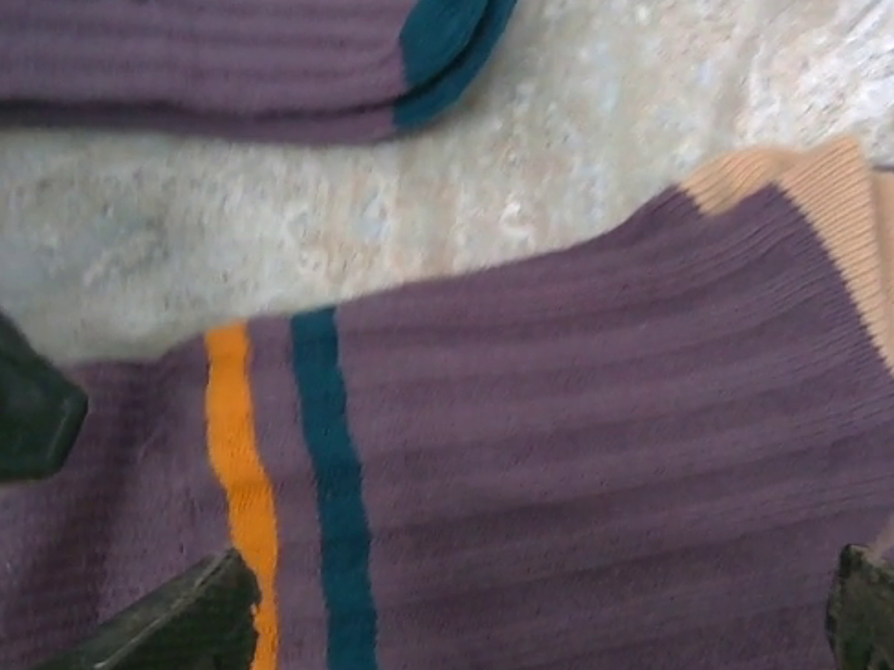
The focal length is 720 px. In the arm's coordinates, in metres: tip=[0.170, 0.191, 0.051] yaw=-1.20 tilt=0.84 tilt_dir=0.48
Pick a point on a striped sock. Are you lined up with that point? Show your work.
Striped sock: at (631, 491)
Where the gripper would land if lowered vertically: (565, 594)
Offset right in the image ≈ 0.012 m
Offset up in the image ≈ 0.018 m
Image right, in the arm's axes = (cos(yaw), sin(yaw)) = (cos(-1.20), sin(-1.20)) = (0.362, -0.932)
Image up, in the arm's axes = (-sin(yaw), cos(yaw)) = (0.932, 0.362)
Move = offset right × image right + offset up × image up = 0.012 × (0.362, -0.932) + 0.018 × (0.932, 0.362) = (0.021, -0.005) m
Target = tip + move = (0.170, 0.191) + (0.021, -0.005) = (0.191, 0.186) m
Distance to move = √(0.021² + (-0.005)²) = 0.022 m
Lined up (within 0.02 m)? 0.022 ≥ 0.02, so no
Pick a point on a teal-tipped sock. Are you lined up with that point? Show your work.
Teal-tipped sock: at (209, 15)
Where the gripper would land if lowered vertically: (565, 594)
Offset right in the image ≈ -0.089 m
Offset up in the image ≈ 0.141 m
Image right, in the arm's axes = (cos(yaw), sin(yaw)) = (cos(-1.20), sin(-1.20)) = (0.362, -0.932)
Image up, in the arm's axes = (-sin(yaw), cos(yaw)) = (0.932, 0.362)
Move = offset right × image right + offset up × image up = -0.089 × (0.362, -0.932) + 0.141 × (0.932, 0.362) = (0.099, 0.134) m
Target = tip + move = (0.170, 0.191) + (0.099, 0.134) = (0.269, 0.325) m
Distance to move = √(0.099² + 0.134²) = 0.167 m
Lined up (within 0.02 m)? 0.167 ≥ 0.02, so no
